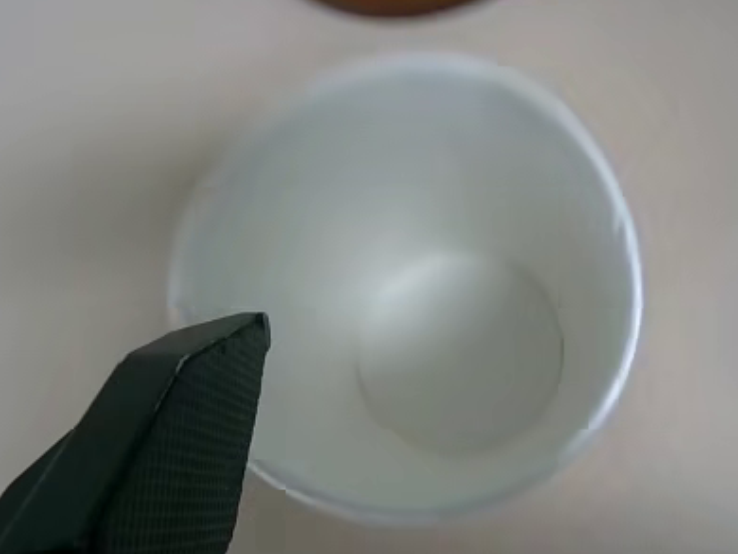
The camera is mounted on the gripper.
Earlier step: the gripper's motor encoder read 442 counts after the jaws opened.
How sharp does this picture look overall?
Soft and somewhat blurry
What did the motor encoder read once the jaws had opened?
The encoder read 442 counts after the jaws opened.
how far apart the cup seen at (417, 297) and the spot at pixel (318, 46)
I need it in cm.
approximately 8.6 cm
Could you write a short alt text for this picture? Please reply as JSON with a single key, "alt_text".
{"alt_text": "Looking down into an empty white cup on a pale surface, with a dark ridged gripper finger at the lower left."}
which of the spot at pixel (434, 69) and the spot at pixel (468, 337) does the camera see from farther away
the spot at pixel (468, 337)
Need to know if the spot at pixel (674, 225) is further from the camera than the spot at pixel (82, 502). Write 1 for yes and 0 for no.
1
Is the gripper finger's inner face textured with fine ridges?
Yes, its inner face is covered in fine ridges.
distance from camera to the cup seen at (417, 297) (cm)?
approximately 20.1 cm
